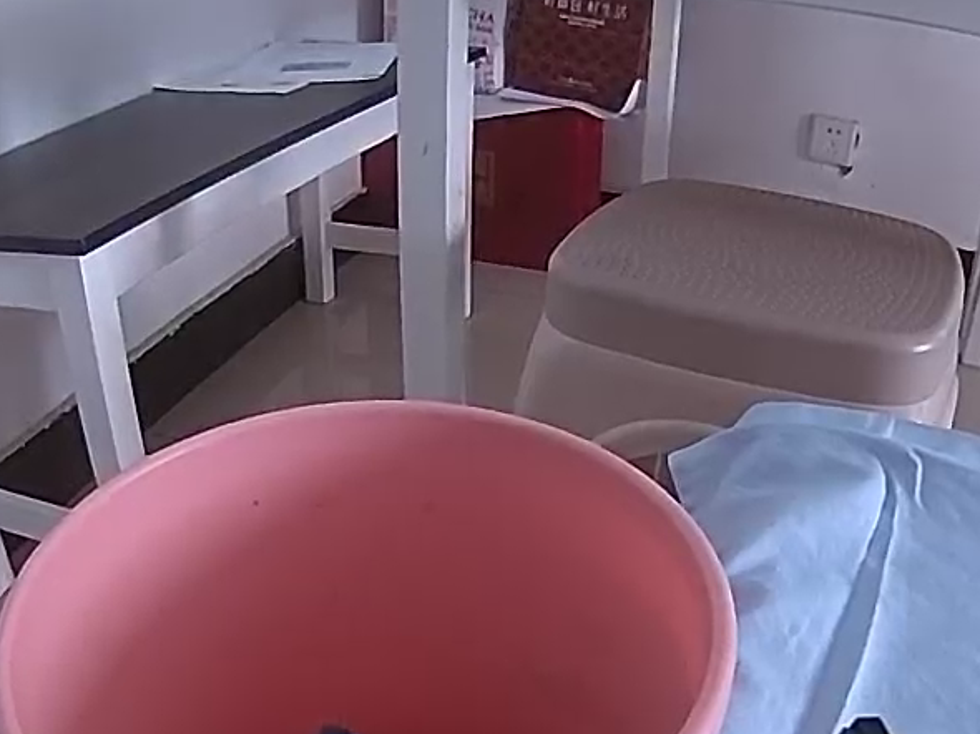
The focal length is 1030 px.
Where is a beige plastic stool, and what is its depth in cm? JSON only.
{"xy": [701, 301], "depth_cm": 62.6}
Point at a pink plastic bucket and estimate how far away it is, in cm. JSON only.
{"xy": [452, 587], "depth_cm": 40.5}
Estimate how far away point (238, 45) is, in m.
1.363
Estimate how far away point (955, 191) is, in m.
1.805
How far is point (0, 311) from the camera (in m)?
1.016
